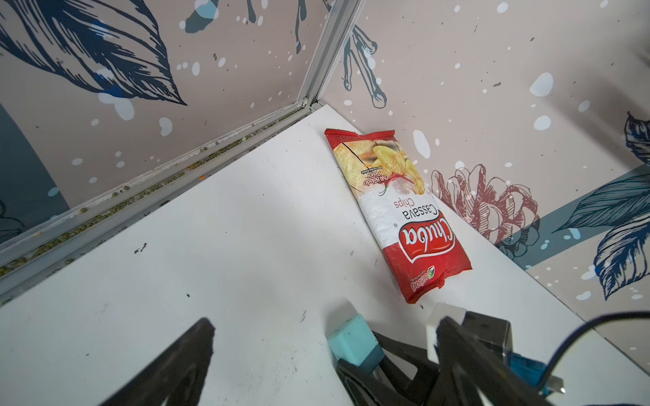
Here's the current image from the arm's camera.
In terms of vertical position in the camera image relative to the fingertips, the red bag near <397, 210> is further up.
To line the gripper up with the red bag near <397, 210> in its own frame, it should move 11.6 cm to the right and 8.4 cm down.
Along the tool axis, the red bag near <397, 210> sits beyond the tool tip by 23.9 cm.
